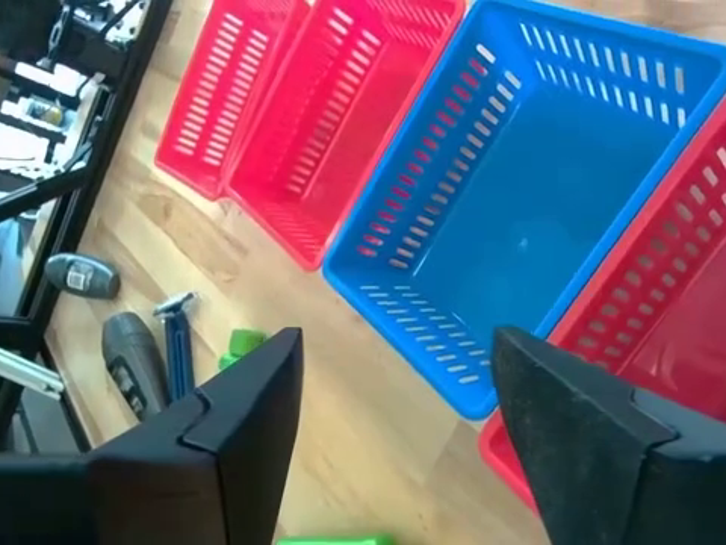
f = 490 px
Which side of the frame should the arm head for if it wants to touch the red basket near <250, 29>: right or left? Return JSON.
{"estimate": "left"}
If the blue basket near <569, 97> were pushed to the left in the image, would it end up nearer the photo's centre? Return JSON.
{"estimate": "yes"}
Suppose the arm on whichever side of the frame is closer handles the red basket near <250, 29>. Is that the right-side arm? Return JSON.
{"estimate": "no"}
